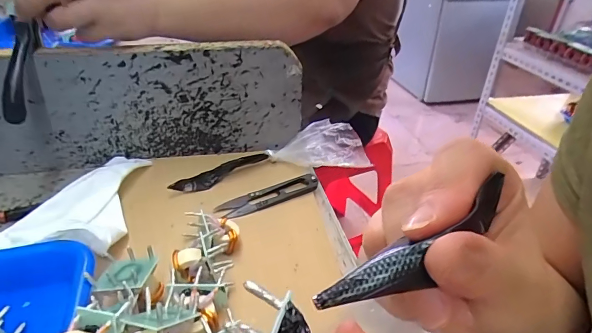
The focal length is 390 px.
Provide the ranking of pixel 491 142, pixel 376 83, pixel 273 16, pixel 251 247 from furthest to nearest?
pixel 491 142
pixel 376 83
pixel 273 16
pixel 251 247

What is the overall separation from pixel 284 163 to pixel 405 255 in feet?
1.02

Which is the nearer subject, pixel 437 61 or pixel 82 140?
pixel 82 140

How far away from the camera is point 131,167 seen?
0.39 m

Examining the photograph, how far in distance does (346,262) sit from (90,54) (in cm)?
29.5

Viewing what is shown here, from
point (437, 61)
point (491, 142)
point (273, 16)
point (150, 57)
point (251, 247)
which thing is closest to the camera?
point (251, 247)

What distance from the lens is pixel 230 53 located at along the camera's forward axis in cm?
38.8

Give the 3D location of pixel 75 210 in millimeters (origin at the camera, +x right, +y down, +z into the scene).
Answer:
(-187, 37, 335)

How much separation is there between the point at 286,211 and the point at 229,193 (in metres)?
0.06

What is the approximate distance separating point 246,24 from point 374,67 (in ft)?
1.30

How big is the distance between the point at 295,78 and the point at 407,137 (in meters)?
1.89

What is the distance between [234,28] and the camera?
1.741 ft

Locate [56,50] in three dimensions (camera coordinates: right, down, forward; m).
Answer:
(-0.216, -0.105, 0.355)

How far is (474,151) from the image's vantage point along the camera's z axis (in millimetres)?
138

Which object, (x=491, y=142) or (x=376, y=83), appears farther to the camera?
(x=491, y=142)

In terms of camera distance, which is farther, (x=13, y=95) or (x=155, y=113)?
(x=155, y=113)

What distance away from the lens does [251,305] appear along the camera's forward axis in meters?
0.28

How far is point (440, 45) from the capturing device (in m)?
2.09

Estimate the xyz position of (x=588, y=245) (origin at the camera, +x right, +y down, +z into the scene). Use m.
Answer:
(0.184, 0.050, 0.249)

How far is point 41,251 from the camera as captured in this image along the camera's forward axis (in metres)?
0.28

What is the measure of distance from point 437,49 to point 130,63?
2.01 meters

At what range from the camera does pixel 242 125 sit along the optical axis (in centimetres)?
43.7

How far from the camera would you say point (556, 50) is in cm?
105.2
